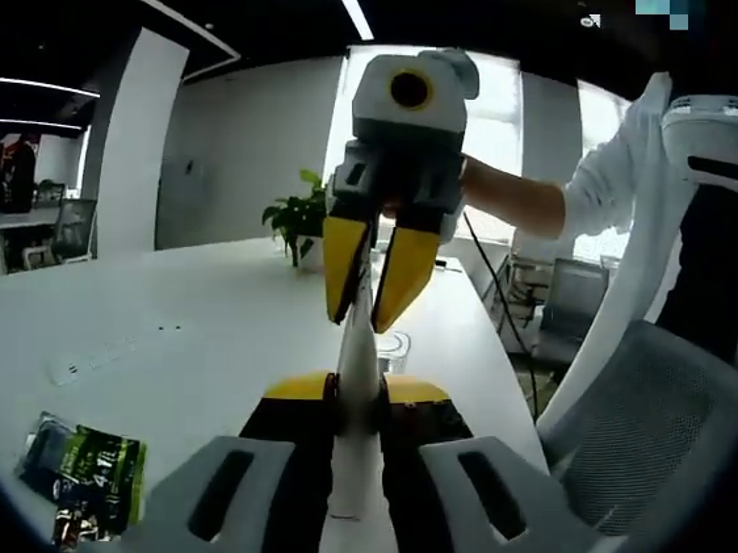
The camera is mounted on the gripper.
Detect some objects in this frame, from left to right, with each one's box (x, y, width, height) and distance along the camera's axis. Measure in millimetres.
- green potted plant: [261, 169, 65, 102], 935 mm
- gray mesh office chair: [532, 259, 77, 110], 1420 mm

